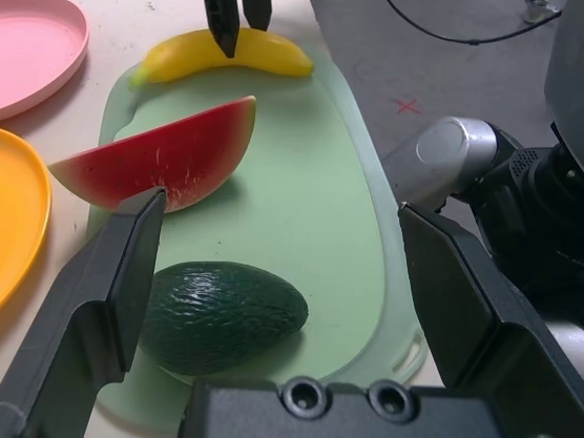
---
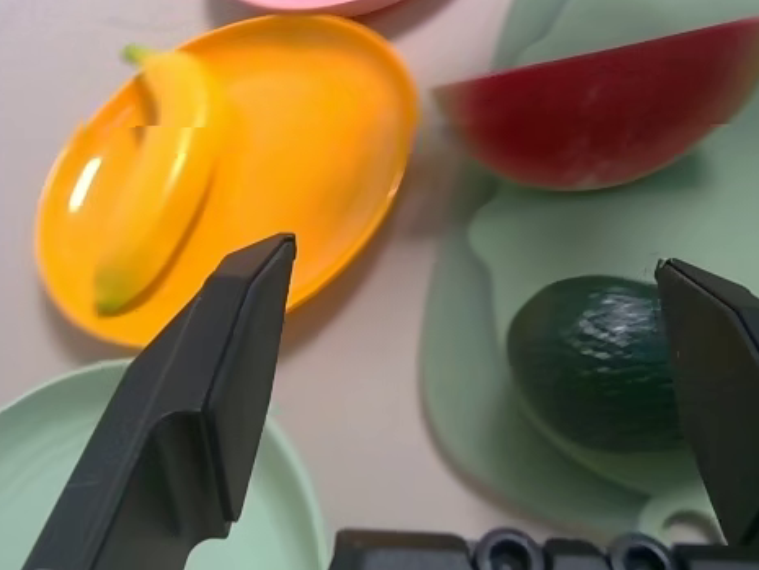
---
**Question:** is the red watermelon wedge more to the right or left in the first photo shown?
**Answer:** left

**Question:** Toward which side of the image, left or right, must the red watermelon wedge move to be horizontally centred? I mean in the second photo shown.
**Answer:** left

